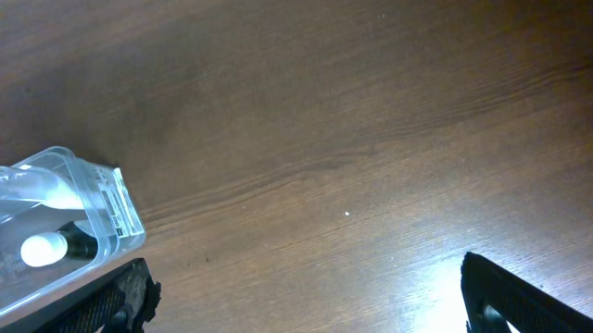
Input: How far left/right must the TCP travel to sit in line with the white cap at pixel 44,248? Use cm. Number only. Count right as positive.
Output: -23.7
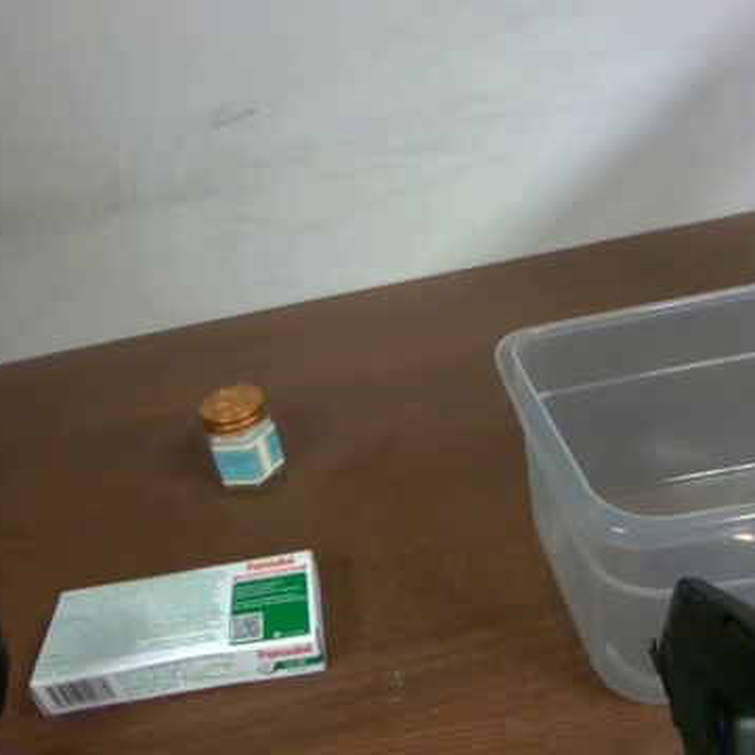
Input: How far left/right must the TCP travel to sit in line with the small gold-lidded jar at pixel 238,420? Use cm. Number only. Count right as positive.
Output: -5.8
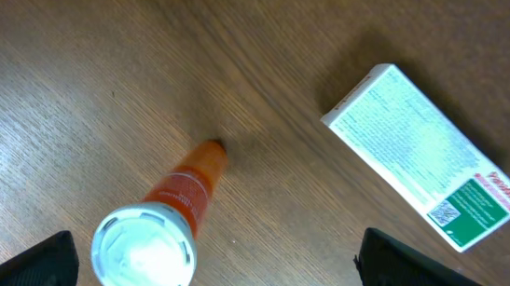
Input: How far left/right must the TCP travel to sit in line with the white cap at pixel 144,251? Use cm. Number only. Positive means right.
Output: -2.3
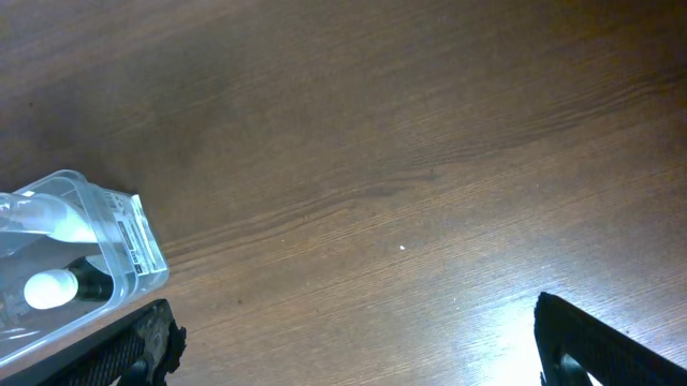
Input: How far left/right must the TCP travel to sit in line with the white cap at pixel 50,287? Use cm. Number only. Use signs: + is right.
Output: -23.7
